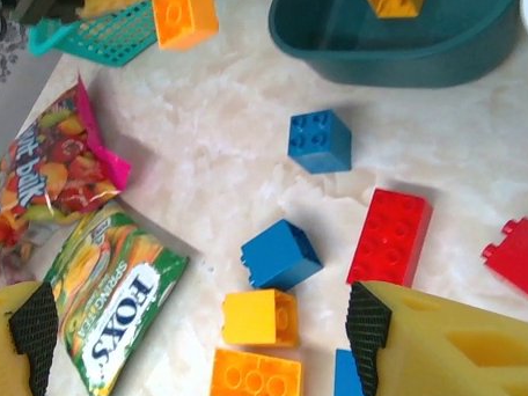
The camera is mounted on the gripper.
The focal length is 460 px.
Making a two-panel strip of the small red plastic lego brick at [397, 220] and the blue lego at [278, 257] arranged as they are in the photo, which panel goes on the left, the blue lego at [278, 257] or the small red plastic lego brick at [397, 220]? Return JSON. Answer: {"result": "the blue lego"}
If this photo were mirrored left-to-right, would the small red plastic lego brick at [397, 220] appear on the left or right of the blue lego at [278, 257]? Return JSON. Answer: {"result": "left"}
